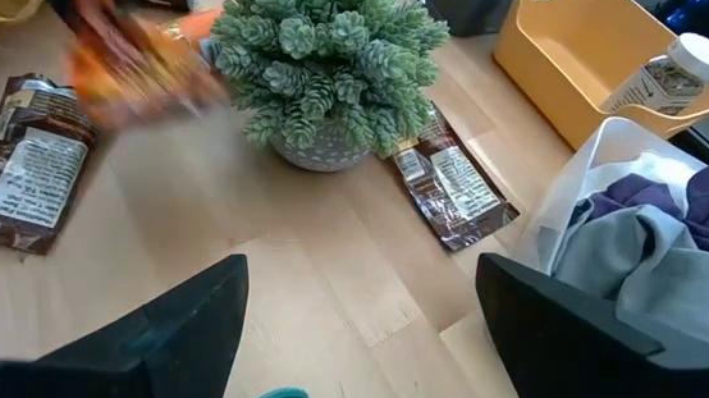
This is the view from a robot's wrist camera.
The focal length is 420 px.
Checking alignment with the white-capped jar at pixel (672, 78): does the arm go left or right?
right
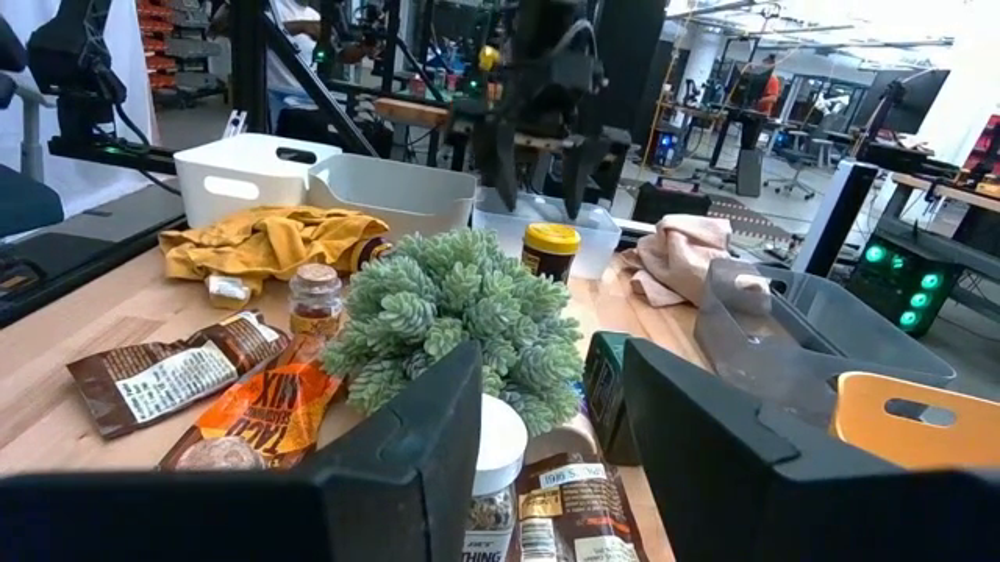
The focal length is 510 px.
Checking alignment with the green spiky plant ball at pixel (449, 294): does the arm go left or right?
left
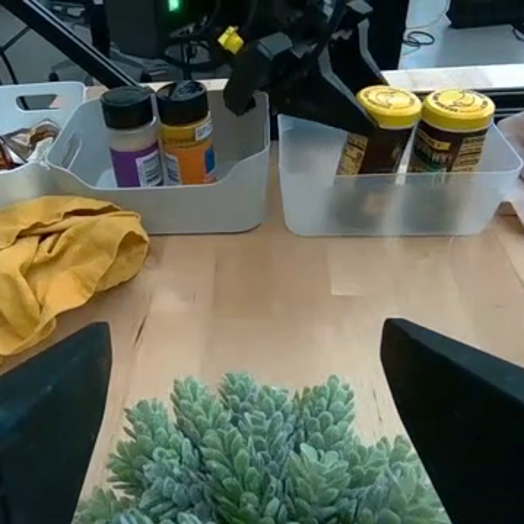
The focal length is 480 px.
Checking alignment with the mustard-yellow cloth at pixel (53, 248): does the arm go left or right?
left
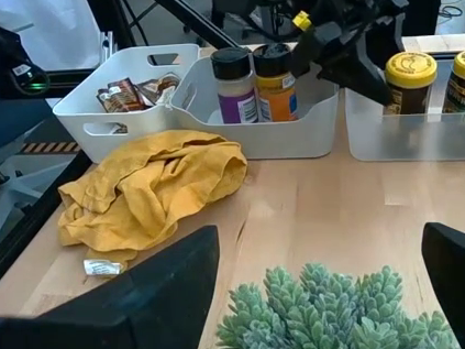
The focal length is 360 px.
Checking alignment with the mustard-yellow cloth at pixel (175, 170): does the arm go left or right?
left
